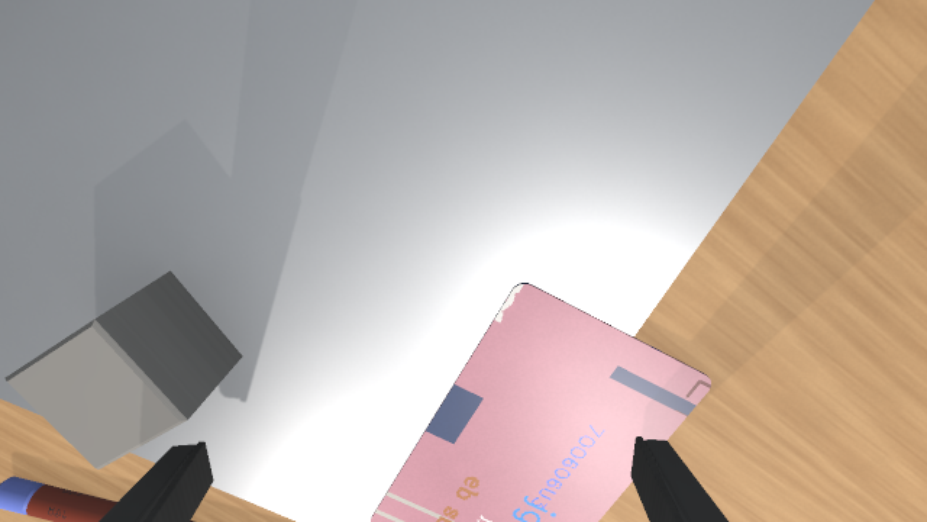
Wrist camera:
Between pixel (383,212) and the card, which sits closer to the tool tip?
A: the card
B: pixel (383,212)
A
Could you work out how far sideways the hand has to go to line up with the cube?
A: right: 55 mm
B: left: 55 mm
B
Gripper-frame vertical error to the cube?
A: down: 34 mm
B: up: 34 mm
B
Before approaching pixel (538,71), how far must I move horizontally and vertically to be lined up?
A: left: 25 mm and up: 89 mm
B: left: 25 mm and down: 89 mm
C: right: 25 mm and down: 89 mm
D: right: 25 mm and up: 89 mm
D
